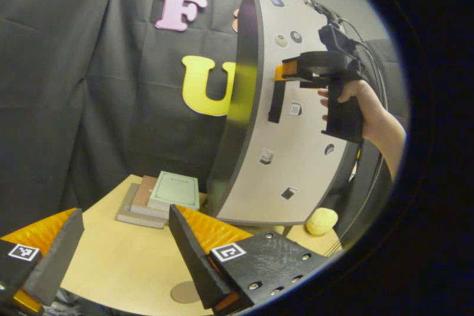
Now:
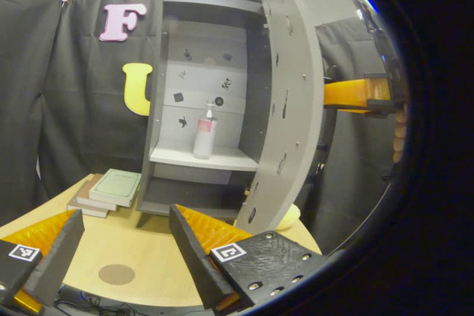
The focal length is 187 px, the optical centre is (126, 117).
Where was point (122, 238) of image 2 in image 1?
[173, 251]
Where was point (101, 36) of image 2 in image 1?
[158, 24]
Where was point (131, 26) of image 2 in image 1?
[191, 17]
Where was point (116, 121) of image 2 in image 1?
[170, 117]
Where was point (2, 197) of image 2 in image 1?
[24, 193]
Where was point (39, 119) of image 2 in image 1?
[80, 108]
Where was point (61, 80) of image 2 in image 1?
[109, 66]
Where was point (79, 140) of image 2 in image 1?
[124, 135]
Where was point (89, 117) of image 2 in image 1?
[139, 110]
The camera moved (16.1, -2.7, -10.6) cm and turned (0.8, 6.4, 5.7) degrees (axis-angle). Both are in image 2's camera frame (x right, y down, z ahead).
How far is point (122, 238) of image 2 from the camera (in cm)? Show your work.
In image 1: (173, 251)
Lens distortion: too large to triangulate
Estimated depth ≈ 54.6 cm
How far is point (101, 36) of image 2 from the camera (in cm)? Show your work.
In image 1: (158, 24)
Lens distortion: too large to triangulate
Estimated depth ≈ 103.2 cm
